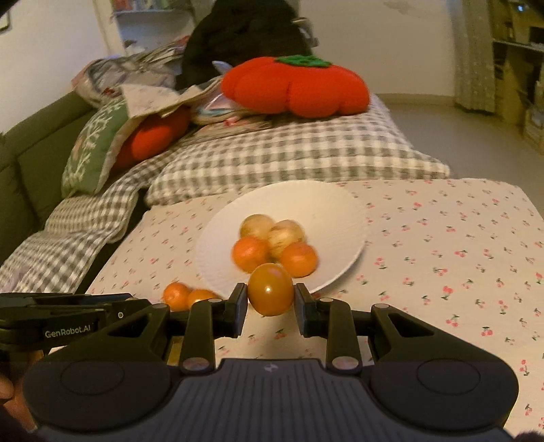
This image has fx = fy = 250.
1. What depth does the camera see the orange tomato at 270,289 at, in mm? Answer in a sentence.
The depth of the orange tomato at 270,289 is 136 mm.
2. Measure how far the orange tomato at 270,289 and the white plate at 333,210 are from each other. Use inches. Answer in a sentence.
The real-world distance between the orange tomato at 270,289 and the white plate at 333,210 is approximately 8.1 in.
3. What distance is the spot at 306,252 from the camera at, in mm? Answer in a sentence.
Relative to the camera, the spot at 306,252 sits at a depth of 246 mm.
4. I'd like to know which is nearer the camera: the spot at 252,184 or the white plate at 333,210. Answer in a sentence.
Of the spot at 252,184 and the white plate at 333,210, the camera is closer to the white plate at 333,210.
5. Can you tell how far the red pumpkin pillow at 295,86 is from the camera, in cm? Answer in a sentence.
From the lens, the red pumpkin pillow at 295,86 is about 44.7 cm away.
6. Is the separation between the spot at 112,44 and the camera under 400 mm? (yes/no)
No
